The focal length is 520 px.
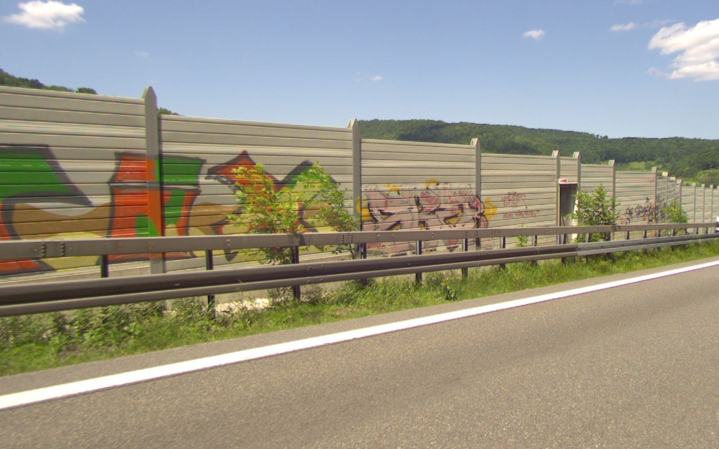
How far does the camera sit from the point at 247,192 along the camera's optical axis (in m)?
8.31

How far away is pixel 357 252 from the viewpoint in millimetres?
9312

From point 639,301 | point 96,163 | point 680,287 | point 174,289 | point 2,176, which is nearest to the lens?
point 174,289

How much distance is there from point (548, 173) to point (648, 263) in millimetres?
3748

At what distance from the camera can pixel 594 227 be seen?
13.4m

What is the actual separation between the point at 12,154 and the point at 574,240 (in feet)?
44.4

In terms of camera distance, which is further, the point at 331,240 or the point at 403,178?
the point at 403,178

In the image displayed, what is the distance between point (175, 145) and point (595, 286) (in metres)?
8.26

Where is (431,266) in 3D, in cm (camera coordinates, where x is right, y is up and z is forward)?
(130, -73, 928)

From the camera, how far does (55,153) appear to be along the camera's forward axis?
24.5ft

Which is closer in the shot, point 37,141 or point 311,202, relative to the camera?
point 37,141

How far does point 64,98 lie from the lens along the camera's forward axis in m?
7.50

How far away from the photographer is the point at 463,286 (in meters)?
9.64

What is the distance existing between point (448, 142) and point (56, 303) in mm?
8997

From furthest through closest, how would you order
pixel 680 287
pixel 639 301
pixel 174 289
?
pixel 680 287, pixel 639 301, pixel 174 289

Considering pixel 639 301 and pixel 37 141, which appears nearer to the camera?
pixel 37 141

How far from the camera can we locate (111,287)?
20.2 feet

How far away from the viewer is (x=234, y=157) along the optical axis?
908cm

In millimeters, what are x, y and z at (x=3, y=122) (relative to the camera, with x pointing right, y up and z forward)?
(-4692, 1304, 7112)

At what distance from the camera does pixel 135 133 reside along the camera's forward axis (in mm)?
8093

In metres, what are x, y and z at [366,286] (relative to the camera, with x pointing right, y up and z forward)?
(0.14, -1.01, 8.80)

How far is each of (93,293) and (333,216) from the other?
3798 millimetres

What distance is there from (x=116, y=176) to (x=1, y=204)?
1.43 metres
